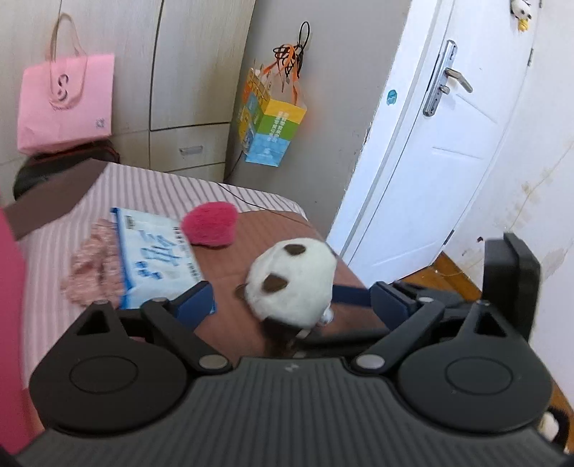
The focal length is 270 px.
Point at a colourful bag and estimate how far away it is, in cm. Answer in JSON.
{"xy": [269, 120], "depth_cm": 64.6}
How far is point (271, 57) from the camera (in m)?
0.79
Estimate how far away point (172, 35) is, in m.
0.67
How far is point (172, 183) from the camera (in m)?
0.37
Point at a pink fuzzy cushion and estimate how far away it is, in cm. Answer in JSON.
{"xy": [210, 224], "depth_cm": 27.1}
